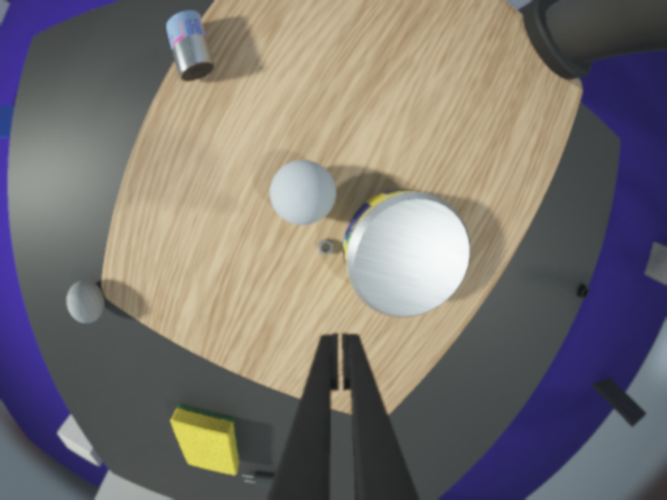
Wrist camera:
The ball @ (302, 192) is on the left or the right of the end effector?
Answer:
left
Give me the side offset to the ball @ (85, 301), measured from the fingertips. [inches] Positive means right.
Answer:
-8.5
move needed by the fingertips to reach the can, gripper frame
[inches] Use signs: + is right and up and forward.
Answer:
[+1.6, +0.2, +2.8]
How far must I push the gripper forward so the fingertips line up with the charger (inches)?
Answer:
2.0
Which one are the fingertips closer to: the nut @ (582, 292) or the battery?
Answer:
battery
